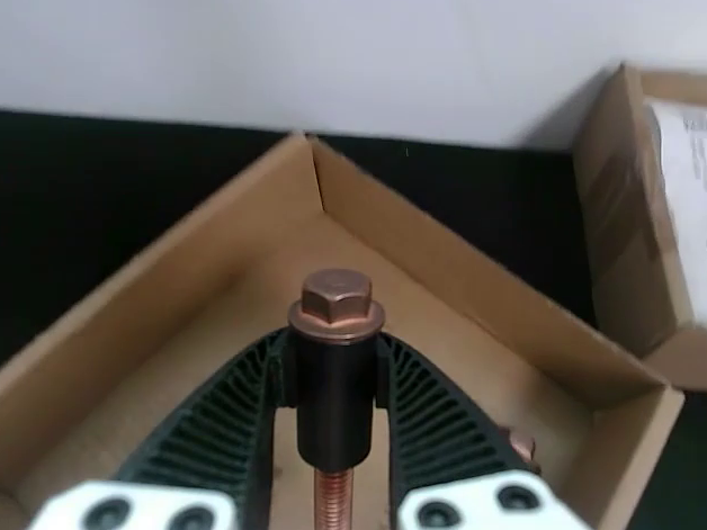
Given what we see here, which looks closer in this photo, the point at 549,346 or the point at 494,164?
the point at 549,346

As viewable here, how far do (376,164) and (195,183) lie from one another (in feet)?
0.310

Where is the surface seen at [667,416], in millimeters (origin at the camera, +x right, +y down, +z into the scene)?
(100, 48, 164)

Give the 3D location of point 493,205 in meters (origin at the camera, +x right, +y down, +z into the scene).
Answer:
(0.069, -0.029, 0.251)

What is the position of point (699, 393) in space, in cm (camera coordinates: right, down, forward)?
(13.5, 5.0, 20.2)

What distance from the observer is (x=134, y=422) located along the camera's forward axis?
0.203 m

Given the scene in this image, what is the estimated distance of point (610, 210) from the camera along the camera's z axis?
0.727 ft

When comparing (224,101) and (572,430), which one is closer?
(572,430)

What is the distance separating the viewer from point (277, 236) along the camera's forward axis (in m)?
0.239

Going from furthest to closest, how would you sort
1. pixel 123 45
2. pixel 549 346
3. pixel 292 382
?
pixel 123 45 → pixel 549 346 → pixel 292 382

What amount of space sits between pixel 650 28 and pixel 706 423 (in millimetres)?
155

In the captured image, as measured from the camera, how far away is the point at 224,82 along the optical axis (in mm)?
258

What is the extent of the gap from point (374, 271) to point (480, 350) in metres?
0.058

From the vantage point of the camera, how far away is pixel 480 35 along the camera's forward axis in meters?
0.215

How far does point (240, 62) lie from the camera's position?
0.246 metres

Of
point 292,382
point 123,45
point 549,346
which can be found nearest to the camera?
point 292,382

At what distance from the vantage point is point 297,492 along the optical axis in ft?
0.609

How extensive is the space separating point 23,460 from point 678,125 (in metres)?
0.296

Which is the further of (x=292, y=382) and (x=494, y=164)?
(x=494, y=164)

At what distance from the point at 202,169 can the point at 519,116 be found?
0.164 meters

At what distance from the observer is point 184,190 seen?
26.1 cm

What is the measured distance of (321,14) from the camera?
8.53 inches

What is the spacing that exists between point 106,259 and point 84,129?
0.090m
